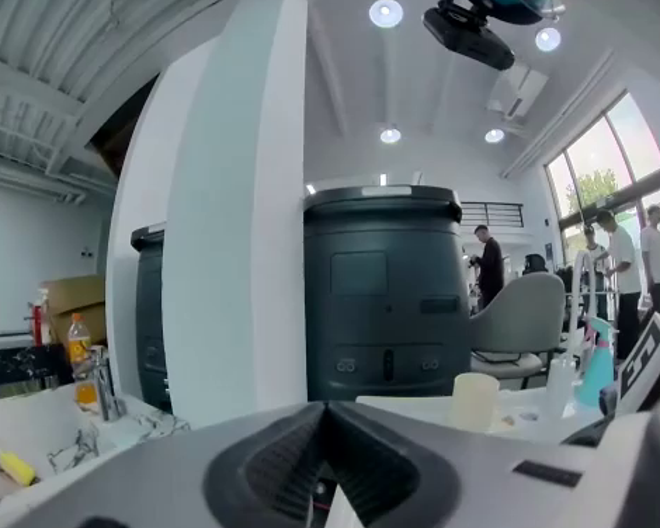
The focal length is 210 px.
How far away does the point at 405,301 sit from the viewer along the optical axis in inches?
21.12

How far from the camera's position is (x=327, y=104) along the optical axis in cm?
465.0

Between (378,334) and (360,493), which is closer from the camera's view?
(360,493)

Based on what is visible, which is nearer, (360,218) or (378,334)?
(378,334)

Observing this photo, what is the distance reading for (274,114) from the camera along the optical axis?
39.6cm

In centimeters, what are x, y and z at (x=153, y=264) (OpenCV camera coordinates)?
(-68.3, -2.1, 68.8)

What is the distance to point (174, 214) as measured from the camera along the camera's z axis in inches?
14.02

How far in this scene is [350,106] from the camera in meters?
4.67

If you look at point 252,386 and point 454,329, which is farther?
point 454,329

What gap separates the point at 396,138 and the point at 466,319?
18.781ft

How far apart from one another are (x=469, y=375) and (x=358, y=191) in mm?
489

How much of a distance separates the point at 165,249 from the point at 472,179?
729.7 cm

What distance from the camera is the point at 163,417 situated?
0.898 ft

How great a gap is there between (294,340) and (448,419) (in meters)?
0.35

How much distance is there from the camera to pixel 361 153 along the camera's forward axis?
18.701 feet

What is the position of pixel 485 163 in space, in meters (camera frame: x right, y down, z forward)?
(4.491, -3.093, 5.337)

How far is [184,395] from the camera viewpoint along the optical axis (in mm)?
295

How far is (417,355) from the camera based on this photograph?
50.7 centimetres

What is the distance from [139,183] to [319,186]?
5.74 meters

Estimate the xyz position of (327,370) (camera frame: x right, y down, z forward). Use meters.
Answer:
(-0.005, 0.288, 0.530)

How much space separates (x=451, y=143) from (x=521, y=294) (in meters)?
6.38

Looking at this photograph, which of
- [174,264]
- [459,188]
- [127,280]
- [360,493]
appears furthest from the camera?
[459,188]

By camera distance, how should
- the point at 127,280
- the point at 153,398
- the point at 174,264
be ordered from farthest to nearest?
the point at 127,280 → the point at 153,398 → the point at 174,264
